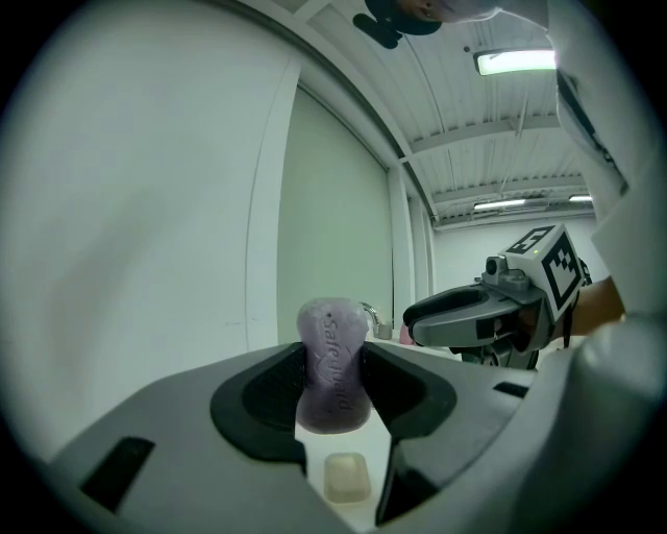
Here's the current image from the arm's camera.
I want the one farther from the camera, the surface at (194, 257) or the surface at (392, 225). The more distant is the surface at (392, 225).
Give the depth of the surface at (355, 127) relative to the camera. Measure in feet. About 4.1 ft from the camera.
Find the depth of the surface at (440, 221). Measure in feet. About 13.1 ft from the camera.
